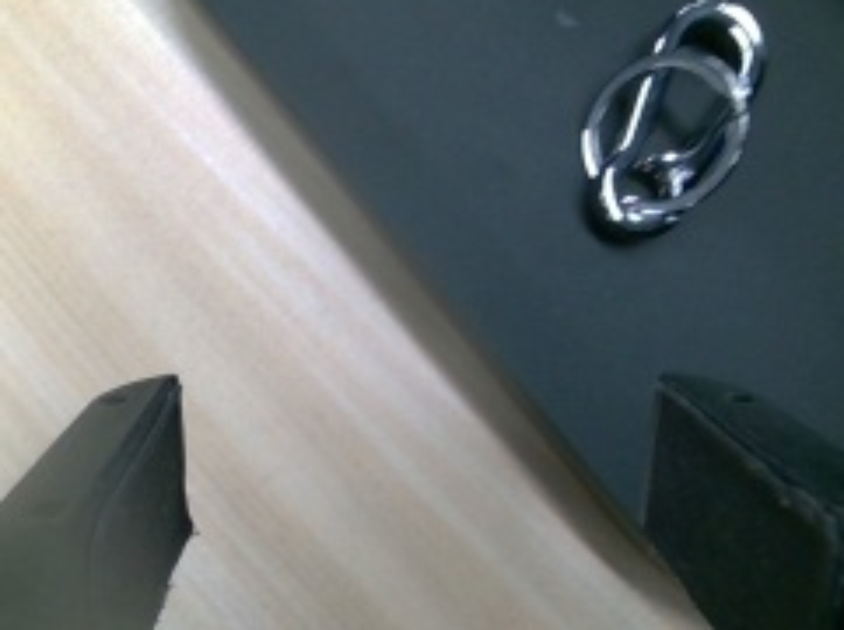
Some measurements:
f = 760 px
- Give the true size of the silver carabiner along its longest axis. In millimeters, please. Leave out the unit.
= 49
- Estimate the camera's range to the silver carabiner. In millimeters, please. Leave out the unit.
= 155
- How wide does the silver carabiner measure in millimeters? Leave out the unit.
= 29
